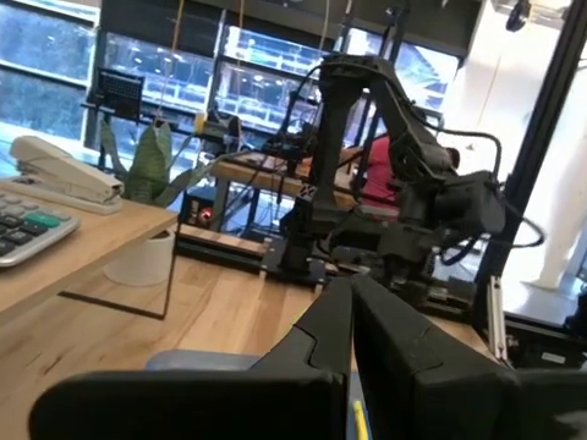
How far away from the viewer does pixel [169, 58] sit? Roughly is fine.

The depth of pixel [169, 58] is 3.72 meters.

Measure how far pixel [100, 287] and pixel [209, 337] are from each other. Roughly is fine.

The Euclidean distance from pixel [100, 287] to pixel [209, 337] measures 0.19 meters.

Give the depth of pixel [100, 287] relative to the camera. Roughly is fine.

Looking through the camera, pixel [100, 287] is about 0.58 meters away.

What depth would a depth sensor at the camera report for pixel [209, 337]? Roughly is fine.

Measured from the camera, pixel [209, 337] is 0.52 meters away.

